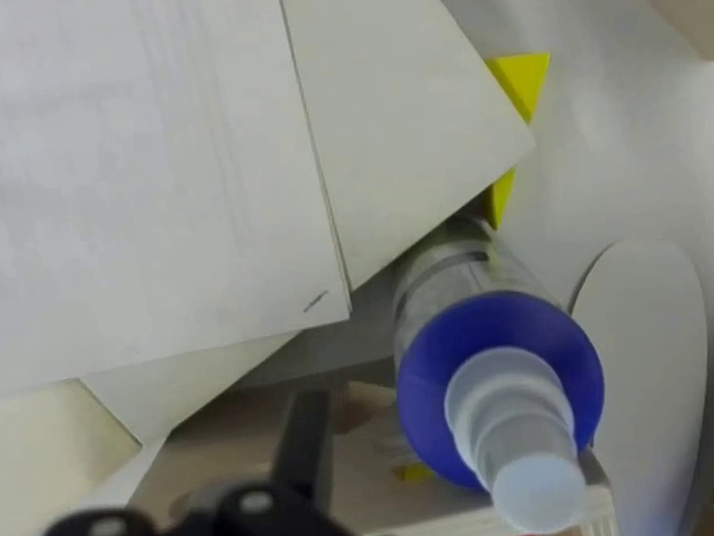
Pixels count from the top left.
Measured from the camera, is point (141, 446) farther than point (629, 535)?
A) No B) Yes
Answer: A
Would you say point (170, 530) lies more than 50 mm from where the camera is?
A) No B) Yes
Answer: B
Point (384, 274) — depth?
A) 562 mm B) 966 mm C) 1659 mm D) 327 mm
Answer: D
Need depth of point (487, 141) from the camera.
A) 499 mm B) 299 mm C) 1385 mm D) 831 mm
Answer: B
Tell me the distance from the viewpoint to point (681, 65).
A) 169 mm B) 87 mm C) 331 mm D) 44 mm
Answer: C
